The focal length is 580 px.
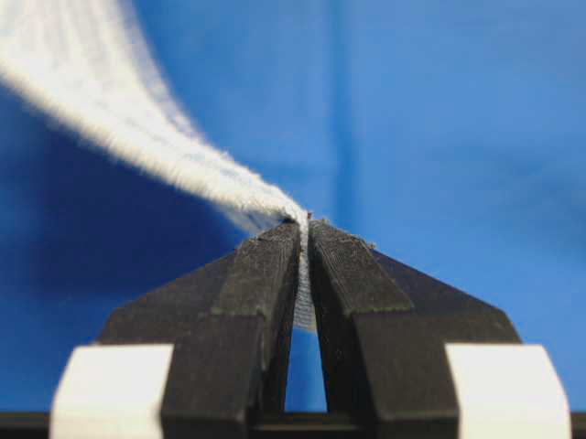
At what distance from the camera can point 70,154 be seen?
335 millimetres

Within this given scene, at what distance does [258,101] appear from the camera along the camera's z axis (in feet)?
1.163

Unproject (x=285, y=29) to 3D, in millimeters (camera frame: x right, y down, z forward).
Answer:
(2, -119, 371)

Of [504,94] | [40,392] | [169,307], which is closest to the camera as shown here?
[169,307]

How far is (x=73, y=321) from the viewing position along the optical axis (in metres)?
0.310

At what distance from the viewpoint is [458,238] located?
13.58 inches

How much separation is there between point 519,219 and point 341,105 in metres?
0.128

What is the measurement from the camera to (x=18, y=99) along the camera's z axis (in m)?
0.342

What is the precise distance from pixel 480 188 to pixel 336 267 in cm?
27.1

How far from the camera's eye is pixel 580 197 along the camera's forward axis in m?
0.360

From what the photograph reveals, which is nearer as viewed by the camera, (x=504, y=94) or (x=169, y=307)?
(x=169, y=307)

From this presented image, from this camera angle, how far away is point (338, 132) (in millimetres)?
354

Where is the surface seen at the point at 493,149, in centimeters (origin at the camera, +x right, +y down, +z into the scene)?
(13.2, -4.1, 36.3)

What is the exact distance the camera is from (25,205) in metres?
0.324

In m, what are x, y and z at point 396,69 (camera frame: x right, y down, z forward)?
(0.072, -0.094, 0.371)

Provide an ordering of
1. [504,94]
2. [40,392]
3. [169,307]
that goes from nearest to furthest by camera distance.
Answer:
1. [169,307]
2. [40,392]
3. [504,94]

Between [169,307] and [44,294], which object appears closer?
[169,307]

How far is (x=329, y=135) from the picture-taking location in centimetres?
35.3

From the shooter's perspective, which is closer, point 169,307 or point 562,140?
point 169,307

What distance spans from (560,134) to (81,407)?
373 mm

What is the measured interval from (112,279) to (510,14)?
12.17 inches

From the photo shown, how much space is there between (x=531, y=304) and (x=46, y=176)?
28.9cm

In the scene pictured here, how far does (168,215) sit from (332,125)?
4.42 inches
